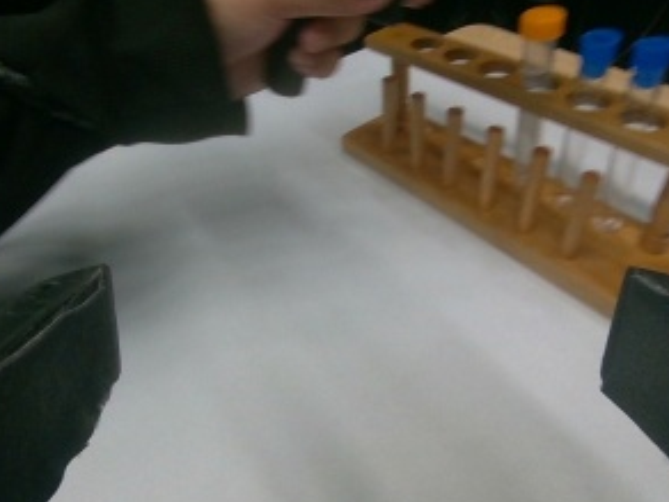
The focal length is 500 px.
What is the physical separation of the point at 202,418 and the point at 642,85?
27.4cm

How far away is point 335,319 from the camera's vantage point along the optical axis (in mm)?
292

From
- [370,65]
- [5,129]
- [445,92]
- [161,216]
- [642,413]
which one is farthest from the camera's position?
[370,65]

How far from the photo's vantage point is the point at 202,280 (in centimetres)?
32.3

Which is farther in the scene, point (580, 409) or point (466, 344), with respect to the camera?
point (466, 344)

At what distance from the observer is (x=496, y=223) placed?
31.7 centimetres

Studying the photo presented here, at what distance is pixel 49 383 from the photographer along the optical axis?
0.214 ft

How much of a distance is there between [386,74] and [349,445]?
0.387 metres

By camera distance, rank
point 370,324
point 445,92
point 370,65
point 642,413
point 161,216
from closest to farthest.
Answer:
point 642,413 → point 370,324 → point 161,216 → point 445,92 → point 370,65

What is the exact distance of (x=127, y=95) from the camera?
246mm

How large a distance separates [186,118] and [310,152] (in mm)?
166

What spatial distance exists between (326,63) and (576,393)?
215mm

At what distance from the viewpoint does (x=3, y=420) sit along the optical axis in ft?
0.184

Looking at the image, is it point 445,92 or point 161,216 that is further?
point 445,92

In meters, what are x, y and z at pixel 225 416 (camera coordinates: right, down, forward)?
(-0.056, 0.085, 0.254)

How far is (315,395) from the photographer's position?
25.9cm

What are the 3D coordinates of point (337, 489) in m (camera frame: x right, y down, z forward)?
(0.001, 0.108, 0.224)

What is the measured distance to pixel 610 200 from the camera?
0.298 m

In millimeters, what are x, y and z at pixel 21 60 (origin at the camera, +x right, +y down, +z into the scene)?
(-145, -88, 223)

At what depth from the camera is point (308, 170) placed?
1.312 ft

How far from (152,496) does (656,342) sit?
22.3 centimetres

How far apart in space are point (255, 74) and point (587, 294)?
0.221m

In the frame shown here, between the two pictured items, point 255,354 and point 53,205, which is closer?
point 255,354
